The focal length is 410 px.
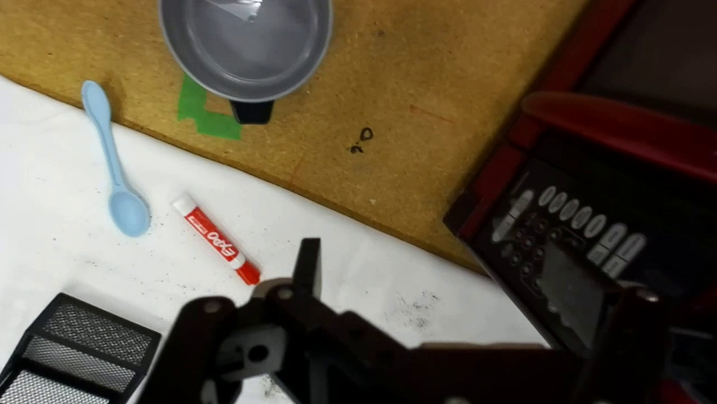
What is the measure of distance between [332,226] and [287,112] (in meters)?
0.125

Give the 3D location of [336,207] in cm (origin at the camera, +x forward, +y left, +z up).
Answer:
(43.1, 2.2, -0.3)

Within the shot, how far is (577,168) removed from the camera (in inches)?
11.86

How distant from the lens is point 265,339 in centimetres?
11.3

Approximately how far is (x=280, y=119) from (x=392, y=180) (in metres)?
0.129

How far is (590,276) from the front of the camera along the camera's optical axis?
13.0cm

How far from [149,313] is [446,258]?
0.331 meters

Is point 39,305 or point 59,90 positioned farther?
point 39,305

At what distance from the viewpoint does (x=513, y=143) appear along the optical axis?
37.6 cm

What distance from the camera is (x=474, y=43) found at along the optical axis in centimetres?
38.8

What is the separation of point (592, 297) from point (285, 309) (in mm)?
95

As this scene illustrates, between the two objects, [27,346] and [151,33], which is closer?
[151,33]

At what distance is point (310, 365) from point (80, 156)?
1.201ft

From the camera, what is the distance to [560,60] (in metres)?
0.372

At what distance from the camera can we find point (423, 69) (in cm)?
38.9

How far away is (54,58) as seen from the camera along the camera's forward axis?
0.337 meters

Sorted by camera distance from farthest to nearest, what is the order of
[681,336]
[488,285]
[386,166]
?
[488,285]
[386,166]
[681,336]

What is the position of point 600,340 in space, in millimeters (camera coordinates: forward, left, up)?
(89, -53, -30)

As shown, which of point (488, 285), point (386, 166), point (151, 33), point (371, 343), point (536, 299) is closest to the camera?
point (371, 343)

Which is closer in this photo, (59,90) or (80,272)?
(59,90)

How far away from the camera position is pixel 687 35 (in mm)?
271

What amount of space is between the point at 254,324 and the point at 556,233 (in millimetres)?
252

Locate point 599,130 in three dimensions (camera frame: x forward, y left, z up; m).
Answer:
(0.246, -0.145, 0.044)
